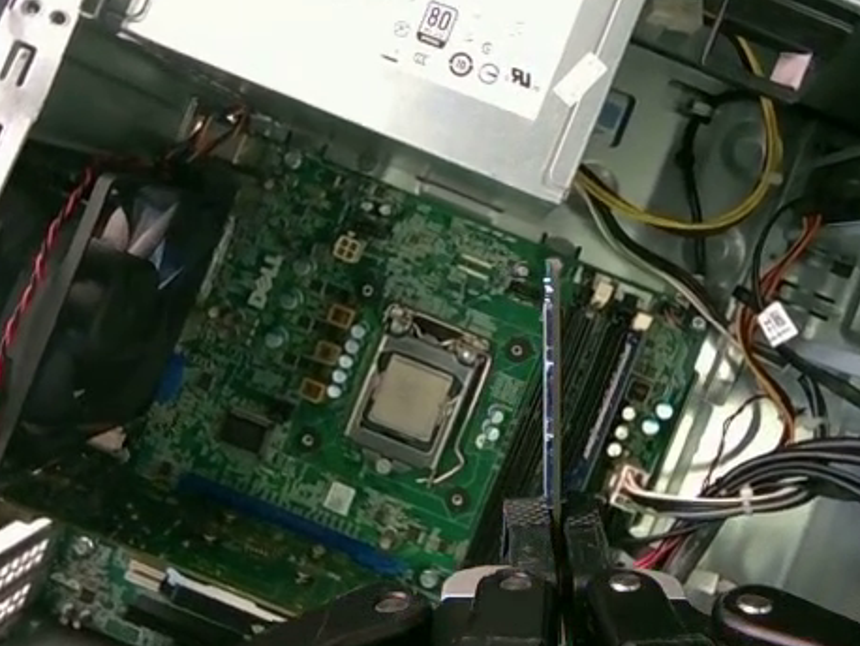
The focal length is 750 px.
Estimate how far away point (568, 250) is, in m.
0.35
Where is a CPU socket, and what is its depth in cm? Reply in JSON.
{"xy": [430, 367], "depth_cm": 34.1}
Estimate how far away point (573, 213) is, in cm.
35.7
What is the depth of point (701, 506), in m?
0.29
